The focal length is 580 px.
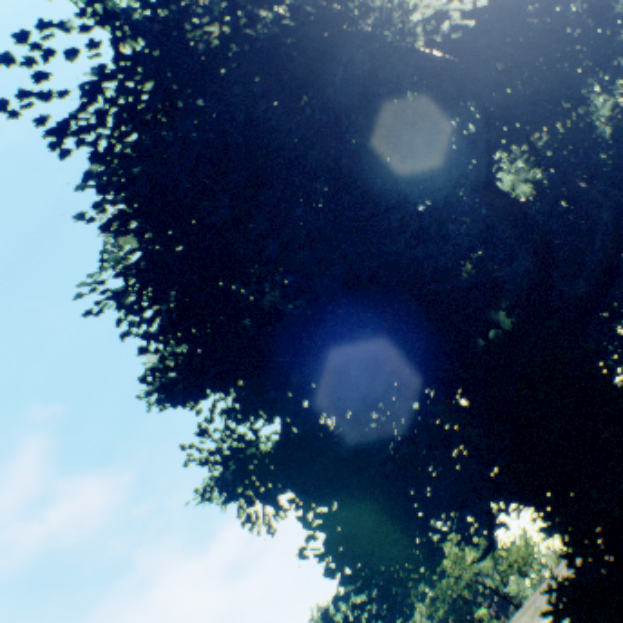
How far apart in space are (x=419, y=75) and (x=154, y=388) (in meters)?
19.8

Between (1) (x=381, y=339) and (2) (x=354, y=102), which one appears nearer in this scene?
(2) (x=354, y=102)

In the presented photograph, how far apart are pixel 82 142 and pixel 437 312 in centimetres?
1074

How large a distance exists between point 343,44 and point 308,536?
54.5 feet

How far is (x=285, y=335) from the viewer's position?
2065cm

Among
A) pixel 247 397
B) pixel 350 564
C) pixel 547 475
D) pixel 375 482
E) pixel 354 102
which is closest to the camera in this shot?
pixel 354 102

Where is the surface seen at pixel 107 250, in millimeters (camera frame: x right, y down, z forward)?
(-9267, -3015, 28418)

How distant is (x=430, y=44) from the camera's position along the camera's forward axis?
15.7 metres

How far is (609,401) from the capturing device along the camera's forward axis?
17.3m

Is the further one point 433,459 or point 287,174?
point 433,459

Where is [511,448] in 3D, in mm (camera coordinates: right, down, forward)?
(6272, 4178, 17893)

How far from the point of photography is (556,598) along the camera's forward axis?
703 inches

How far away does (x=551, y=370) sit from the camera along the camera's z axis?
664 inches

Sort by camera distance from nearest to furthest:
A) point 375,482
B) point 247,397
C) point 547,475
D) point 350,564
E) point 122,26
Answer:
point 122,26
point 547,475
point 375,482
point 247,397
point 350,564

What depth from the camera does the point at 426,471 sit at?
789 inches

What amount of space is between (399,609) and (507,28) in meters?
20.1

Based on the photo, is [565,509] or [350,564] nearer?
[565,509]

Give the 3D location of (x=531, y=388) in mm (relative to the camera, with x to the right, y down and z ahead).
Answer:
(7345, 2504, 18807)

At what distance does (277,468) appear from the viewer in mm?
27227

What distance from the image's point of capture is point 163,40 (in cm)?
1365

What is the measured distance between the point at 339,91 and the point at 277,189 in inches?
235

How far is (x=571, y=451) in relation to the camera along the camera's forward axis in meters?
17.1

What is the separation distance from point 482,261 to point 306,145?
6650mm
